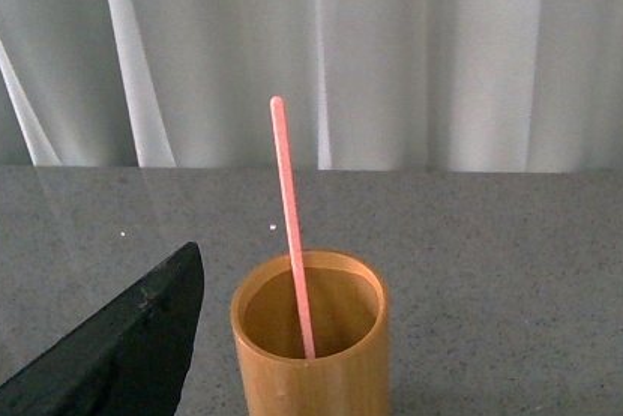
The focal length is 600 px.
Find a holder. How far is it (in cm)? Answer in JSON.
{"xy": [314, 370], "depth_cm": 27.8}
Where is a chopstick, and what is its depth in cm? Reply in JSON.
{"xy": [291, 215], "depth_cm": 32.8}
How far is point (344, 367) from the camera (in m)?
0.283
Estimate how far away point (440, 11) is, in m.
0.577
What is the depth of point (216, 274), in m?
0.514
